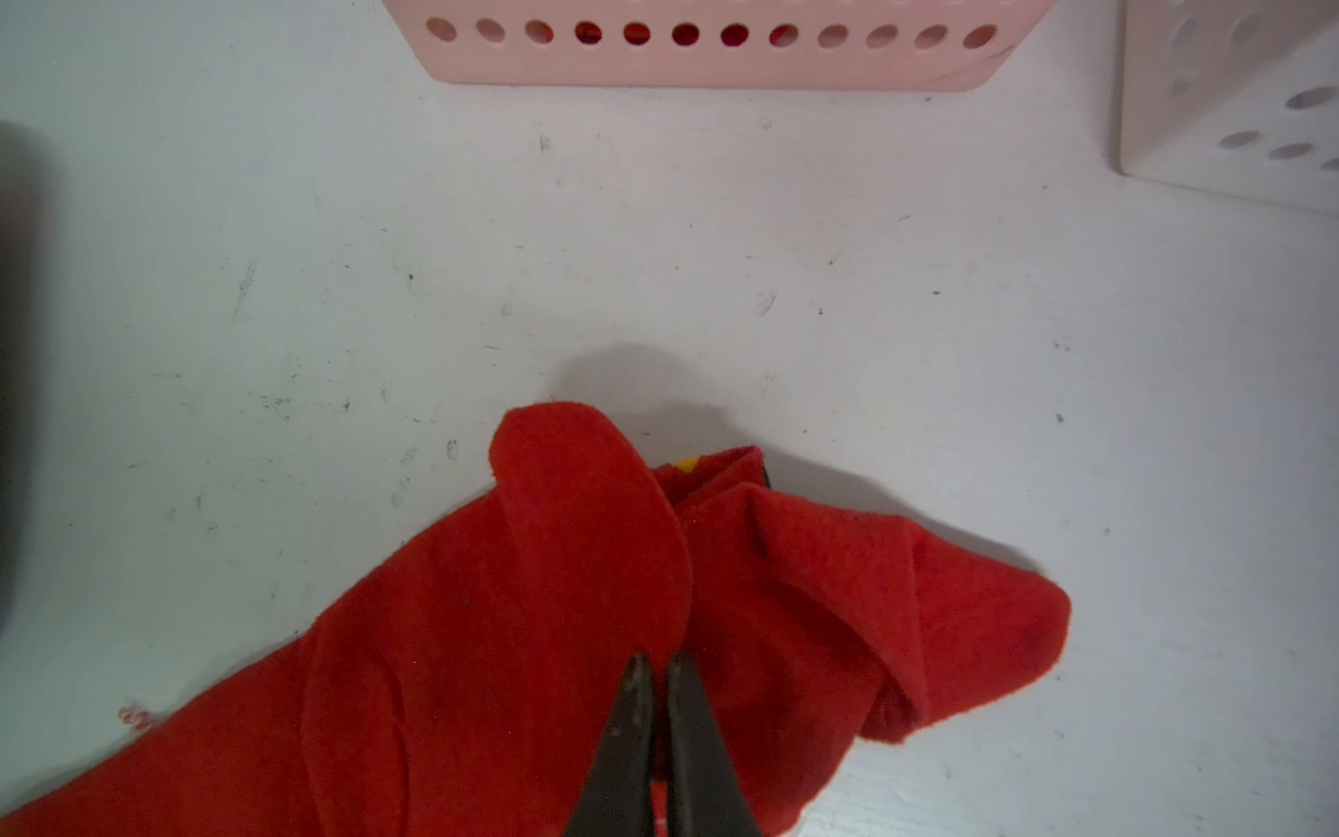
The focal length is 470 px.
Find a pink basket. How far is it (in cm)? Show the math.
Location: (830, 44)
Endpoints: (410, 45), (1016, 45)
Size in pixels = 1016 - 410 = 606 px
True size ~ 18.7 cm
Depth = focal length * true size / size in pixels = 470 * 18.7 / 606 = 14.5 cm
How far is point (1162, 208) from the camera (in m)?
0.15
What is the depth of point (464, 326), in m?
0.15
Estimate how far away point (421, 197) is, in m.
0.16
